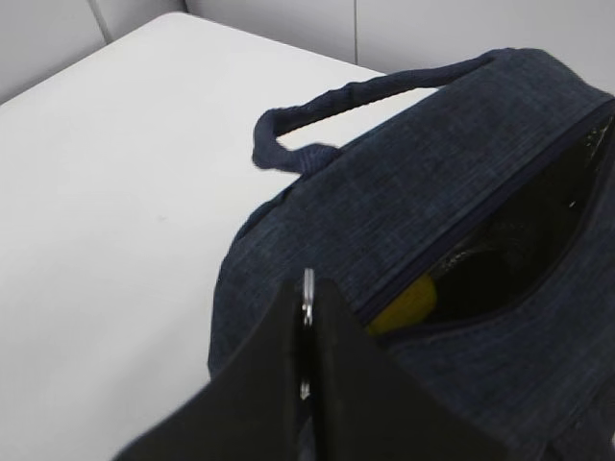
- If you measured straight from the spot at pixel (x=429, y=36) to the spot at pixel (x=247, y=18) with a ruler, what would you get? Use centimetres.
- My estimate is 31.8cm.
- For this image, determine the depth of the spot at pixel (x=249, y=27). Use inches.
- Around 29.1in.
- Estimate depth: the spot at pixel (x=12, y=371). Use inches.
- Looks like 14.5in.
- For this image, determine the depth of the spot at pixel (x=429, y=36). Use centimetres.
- Looks like 53.4cm.
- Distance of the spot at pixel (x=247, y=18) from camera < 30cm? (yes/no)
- No
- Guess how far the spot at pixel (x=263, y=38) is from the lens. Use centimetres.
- Roughly 66.5cm.
